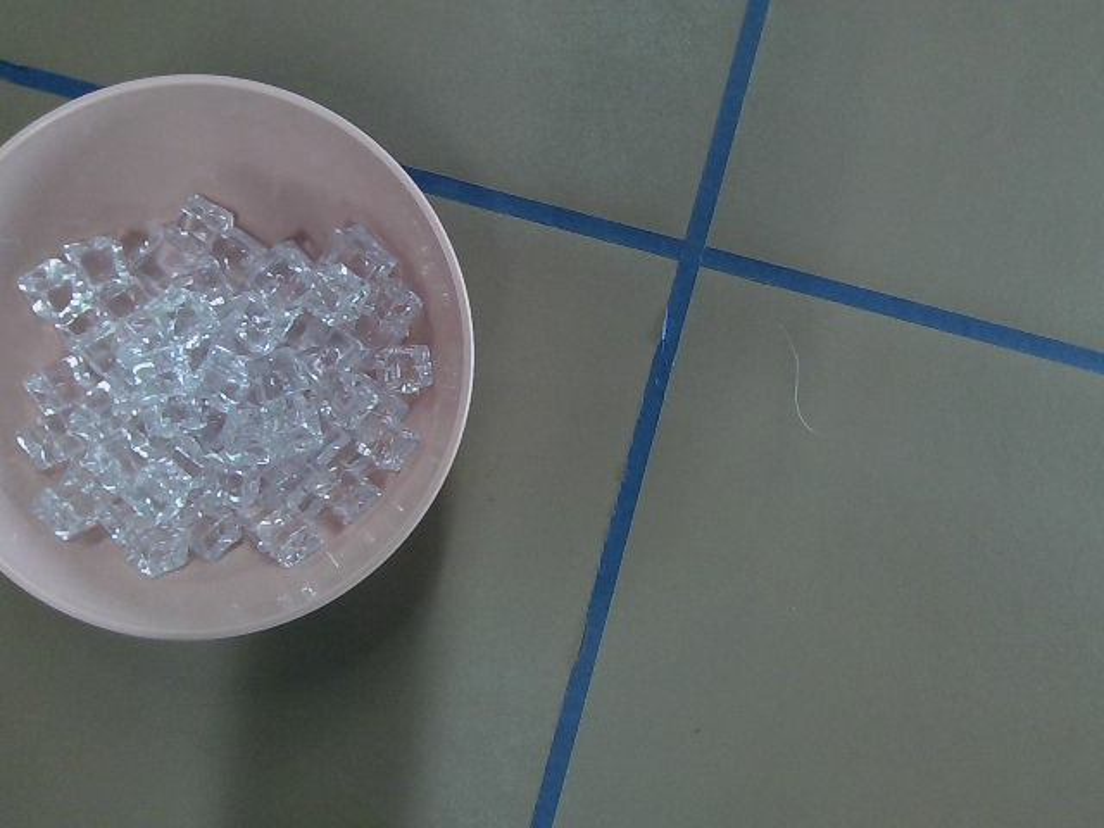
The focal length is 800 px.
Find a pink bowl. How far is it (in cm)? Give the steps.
Location: (109, 164)
Endpoints: (237, 80), (237, 633)
Span in the image = 633 − 80 = 553 px
Real span ≈ 19.8 cm
Distance from the camera = focal length × real span / span in the image = 800 × 19.8 / 553 = 28.6 cm
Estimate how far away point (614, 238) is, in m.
0.38
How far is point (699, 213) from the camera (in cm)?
38.5
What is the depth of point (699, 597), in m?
0.38
